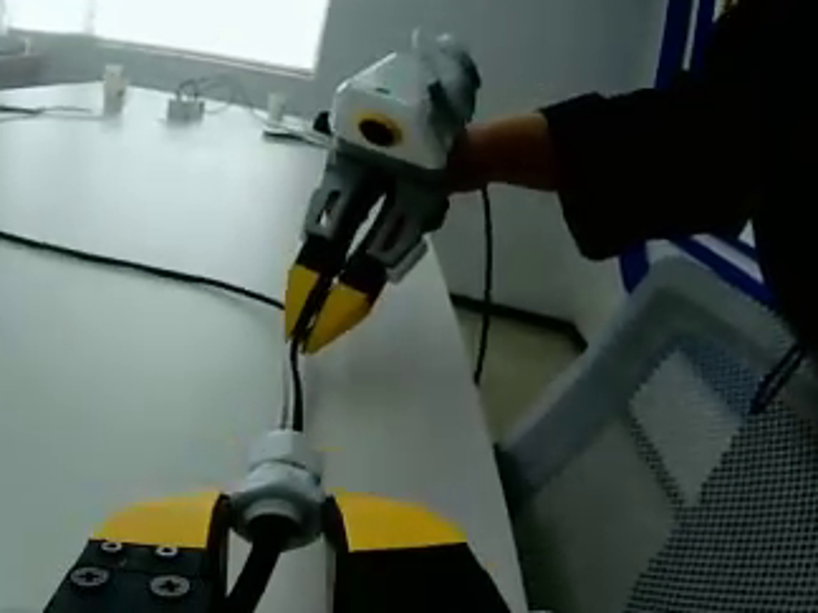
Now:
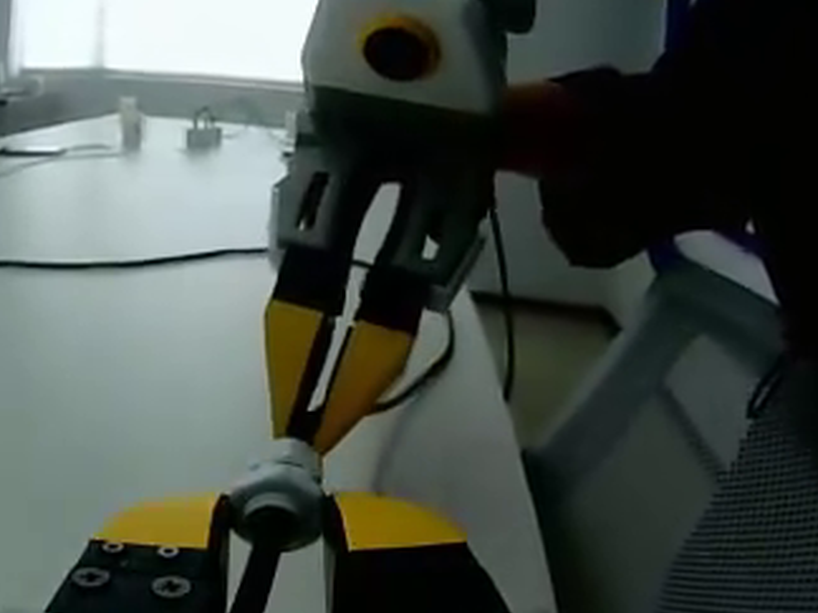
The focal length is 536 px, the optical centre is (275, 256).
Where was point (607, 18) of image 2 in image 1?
[602, 35]
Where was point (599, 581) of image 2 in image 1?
[569, 582]
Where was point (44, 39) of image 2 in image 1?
[34, 1]
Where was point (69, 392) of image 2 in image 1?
[26, 343]
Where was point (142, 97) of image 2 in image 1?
[128, 66]
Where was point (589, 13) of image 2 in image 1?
[585, 29]
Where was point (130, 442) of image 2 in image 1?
[84, 399]
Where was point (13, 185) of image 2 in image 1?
out of view
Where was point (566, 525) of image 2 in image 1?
[535, 523]
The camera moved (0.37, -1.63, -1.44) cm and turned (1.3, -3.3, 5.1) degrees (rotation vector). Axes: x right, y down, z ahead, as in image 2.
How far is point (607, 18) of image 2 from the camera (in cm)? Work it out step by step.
In image 1: (602, 35)
Lens distortion: too large to triangulate
Depth ≈ 190.2 cm
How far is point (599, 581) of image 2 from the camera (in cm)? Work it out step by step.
In image 1: (569, 582)
Lens distortion: too large to triangulate
Depth ≈ 20.7 cm
